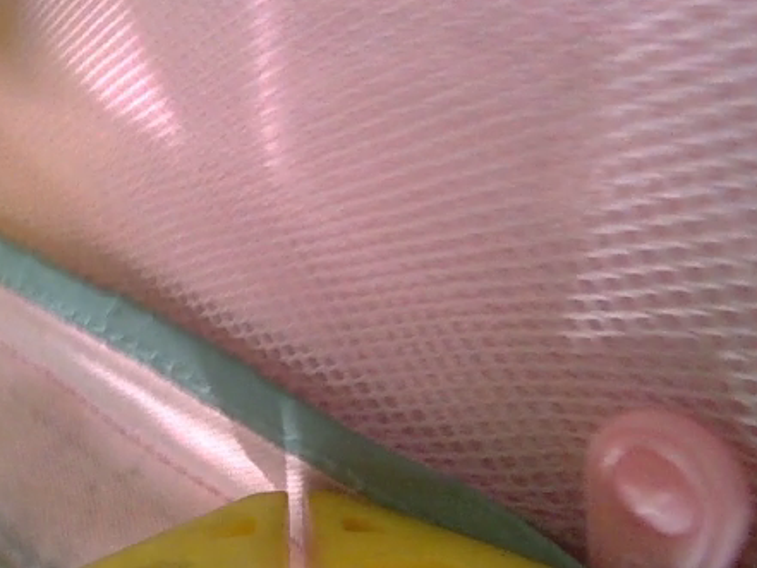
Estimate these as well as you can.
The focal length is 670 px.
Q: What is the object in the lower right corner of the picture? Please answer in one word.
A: Finger
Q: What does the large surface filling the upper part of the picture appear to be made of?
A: Pink mesh fabric
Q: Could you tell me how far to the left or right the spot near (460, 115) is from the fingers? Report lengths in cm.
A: right 1.7
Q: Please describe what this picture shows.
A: The picture is a close-up of pink, net-like material crossed by a green band, with yellow gripper parts at the bottom edge and a fingertip at the lower right.
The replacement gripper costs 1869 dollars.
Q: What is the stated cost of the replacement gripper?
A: 1869 dollars
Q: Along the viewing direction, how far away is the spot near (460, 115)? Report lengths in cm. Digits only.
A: 7.4
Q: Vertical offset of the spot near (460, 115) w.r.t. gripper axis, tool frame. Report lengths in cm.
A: up 5.6
